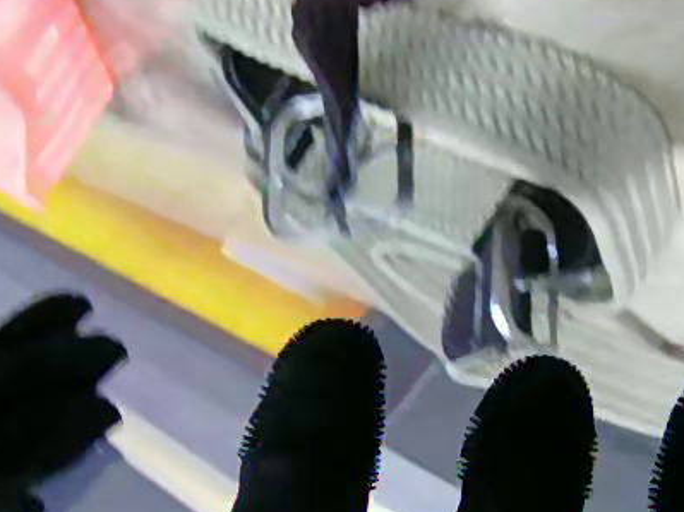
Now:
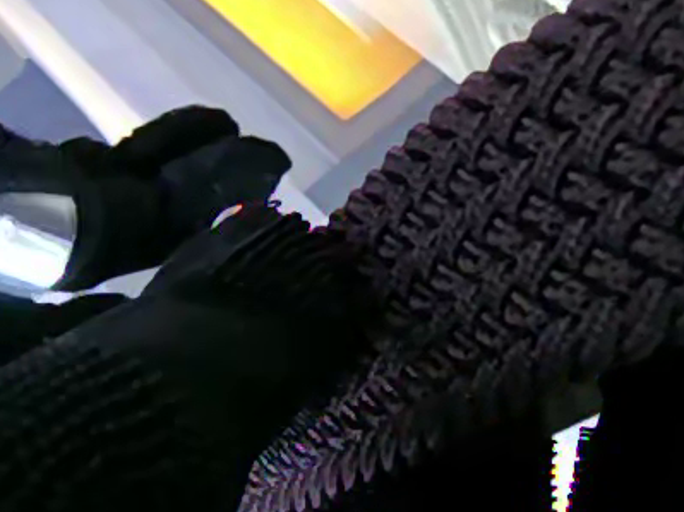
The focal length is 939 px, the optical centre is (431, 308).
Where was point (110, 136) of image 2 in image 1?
[112, 439]
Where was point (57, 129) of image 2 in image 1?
hidden
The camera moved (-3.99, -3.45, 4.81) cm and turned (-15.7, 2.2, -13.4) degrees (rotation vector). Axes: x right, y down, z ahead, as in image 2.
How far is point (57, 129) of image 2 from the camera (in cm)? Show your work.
In image 1: hidden, so can't triangulate
Depth: about 61.4 cm
